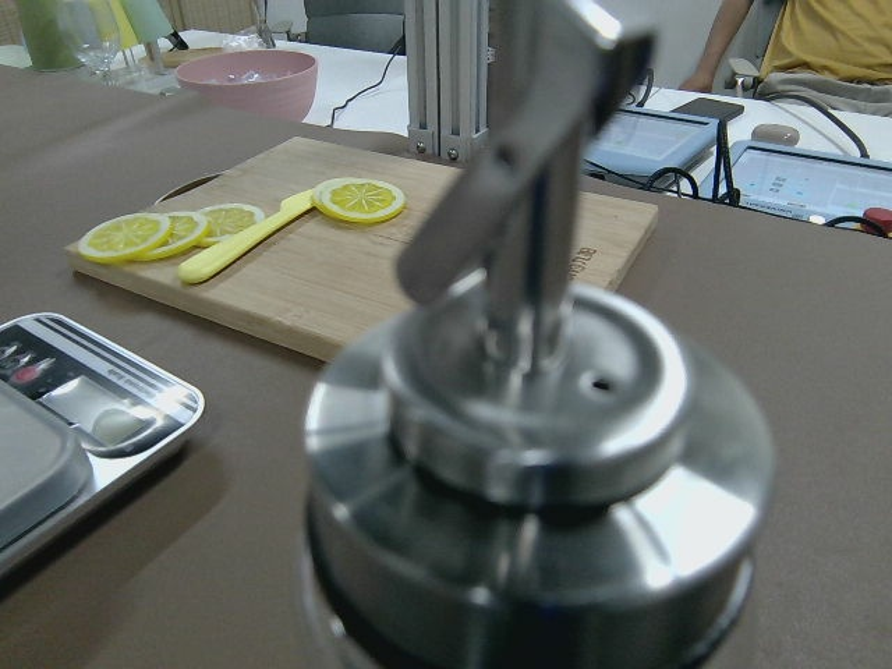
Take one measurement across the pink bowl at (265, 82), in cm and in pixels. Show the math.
Real size ≈ 19.3 cm
Opposite edges: (178, 69), (316, 89)
Apparent size = √((316 − 178)² + (89 − 69)²) = 139 px
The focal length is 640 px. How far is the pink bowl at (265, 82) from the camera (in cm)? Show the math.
Depth = focal length × real size / apparent size = 640 × 19.3 / 139 = 88.9 cm
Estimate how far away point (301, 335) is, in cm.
34.2
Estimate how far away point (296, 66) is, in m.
0.974
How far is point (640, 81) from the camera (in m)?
0.069
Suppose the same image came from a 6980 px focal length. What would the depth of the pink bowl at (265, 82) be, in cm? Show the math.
Depth = focal length × real size / apparent size = 6980 × 19.3 / 139 = 969.2 cm
